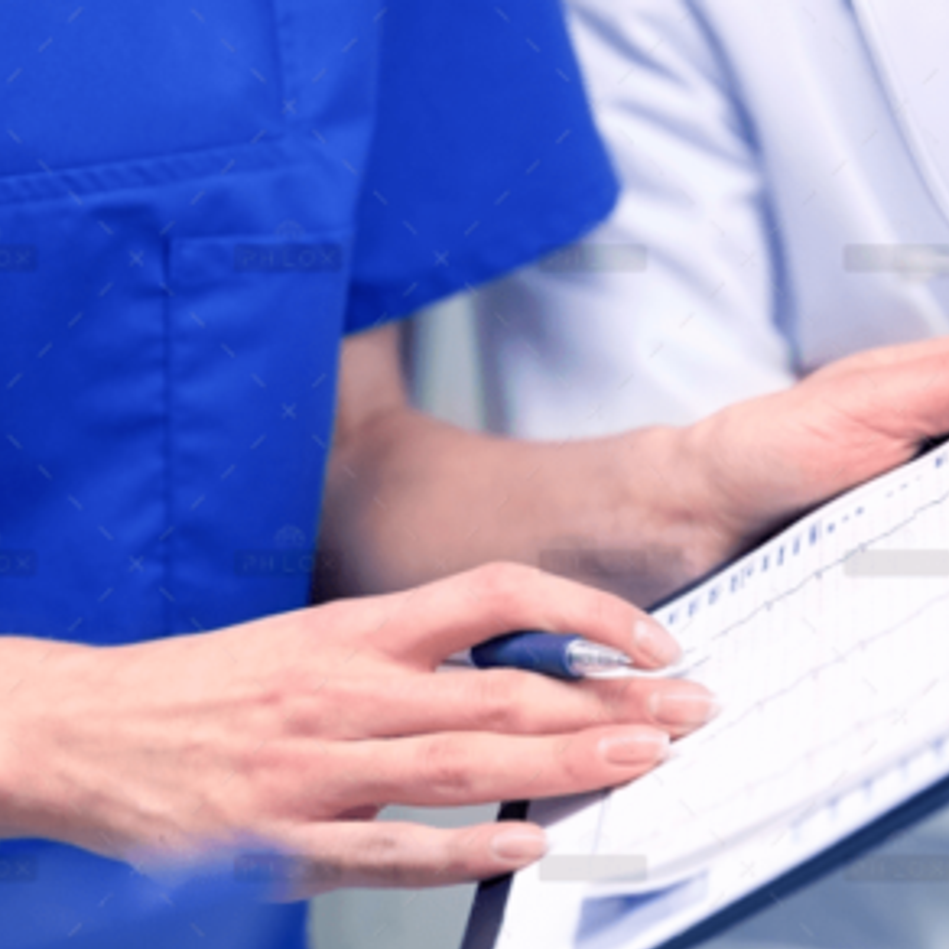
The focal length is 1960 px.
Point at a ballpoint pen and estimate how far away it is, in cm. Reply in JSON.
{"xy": [550, 654], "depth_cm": 58.6}
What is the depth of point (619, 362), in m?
0.853
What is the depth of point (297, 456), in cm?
75.7
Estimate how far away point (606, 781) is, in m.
0.558
